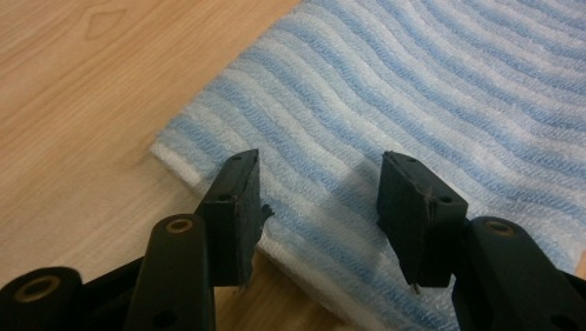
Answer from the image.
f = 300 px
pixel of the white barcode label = Not in frame.
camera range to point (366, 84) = 12.4 centimetres.
